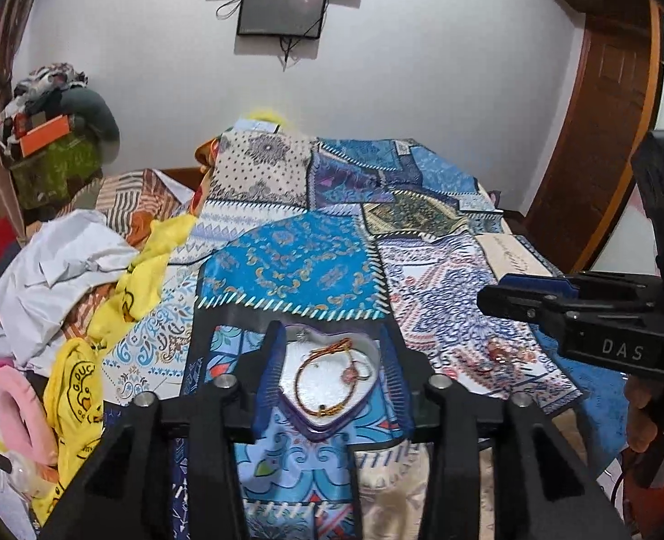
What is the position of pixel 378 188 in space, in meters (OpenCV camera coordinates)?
(0.120, -0.209, 0.698)

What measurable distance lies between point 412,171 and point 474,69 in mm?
1165

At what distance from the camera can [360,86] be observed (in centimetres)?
123.5

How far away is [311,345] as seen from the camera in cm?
24.9

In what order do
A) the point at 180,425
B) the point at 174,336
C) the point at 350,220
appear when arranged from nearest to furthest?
1. the point at 180,425
2. the point at 174,336
3. the point at 350,220

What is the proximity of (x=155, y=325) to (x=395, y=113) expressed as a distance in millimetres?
1548

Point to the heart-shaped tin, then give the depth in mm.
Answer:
(333, 424), 182 mm

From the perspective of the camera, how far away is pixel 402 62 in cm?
115.2

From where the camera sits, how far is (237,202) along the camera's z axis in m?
0.551

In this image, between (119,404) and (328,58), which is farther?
(328,58)

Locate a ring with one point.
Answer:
(351, 372)

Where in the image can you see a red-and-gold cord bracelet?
(314, 383)

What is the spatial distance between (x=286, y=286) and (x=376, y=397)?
0.155 metres

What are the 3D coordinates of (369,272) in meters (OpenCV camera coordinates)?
(0.047, 0.003, 0.351)

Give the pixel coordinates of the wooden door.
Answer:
(606,100)

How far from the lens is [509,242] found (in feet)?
1.543

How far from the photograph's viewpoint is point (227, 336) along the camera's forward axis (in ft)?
0.823

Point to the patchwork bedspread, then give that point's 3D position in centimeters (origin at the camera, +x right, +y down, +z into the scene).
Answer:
(305,264), at (-3.3, -0.6, 35.0)

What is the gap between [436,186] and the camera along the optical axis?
28.81 inches

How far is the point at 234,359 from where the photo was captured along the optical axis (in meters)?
0.240

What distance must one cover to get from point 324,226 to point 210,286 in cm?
22.7

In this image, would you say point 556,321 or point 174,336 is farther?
point 174,336
